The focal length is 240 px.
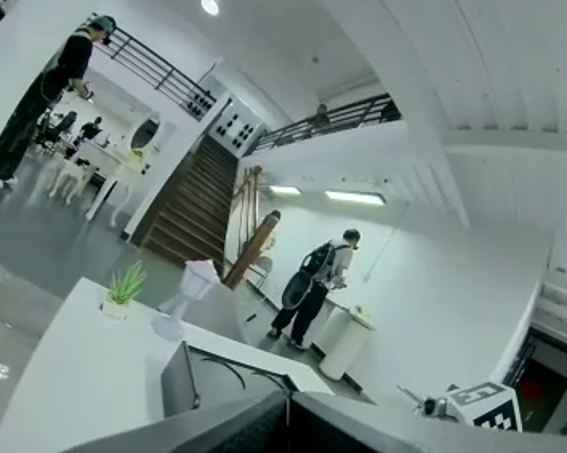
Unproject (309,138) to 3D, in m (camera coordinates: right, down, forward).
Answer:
(0.420, -1.426, 3.891)

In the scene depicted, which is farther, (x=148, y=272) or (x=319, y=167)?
(x=319, y=167)

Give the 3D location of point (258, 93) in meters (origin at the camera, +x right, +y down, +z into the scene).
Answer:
(-0.607, -3.380, 5.932)

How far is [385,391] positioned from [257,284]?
291.4 centimetres

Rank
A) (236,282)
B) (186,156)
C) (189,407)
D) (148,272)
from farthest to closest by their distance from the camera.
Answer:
(236,282) > (186,156) > (148,272) > (189,407)

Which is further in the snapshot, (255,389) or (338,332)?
(338,332)

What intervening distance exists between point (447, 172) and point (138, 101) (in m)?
5.60

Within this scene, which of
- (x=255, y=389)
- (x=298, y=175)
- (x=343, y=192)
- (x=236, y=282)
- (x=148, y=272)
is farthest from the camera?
(x=298, y=175)

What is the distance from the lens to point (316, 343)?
2.93 metres

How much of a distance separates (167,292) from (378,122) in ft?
10.60

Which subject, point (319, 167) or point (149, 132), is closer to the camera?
point (149, 132)

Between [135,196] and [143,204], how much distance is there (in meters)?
0.28

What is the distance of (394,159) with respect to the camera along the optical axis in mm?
2567

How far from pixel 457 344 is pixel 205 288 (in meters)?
2.57

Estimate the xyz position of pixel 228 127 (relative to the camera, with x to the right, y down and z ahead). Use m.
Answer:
(-1.458, -2.706, 6.411)

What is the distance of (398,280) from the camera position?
2782 millimetres

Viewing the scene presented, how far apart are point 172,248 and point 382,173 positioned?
2932mm

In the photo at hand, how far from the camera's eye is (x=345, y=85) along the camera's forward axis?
188.92 inches

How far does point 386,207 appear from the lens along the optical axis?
356.4 centimetres

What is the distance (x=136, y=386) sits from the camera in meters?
0.27

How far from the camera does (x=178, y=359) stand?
1.015ft

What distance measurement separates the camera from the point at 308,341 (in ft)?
9.37

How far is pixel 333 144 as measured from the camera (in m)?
3.28
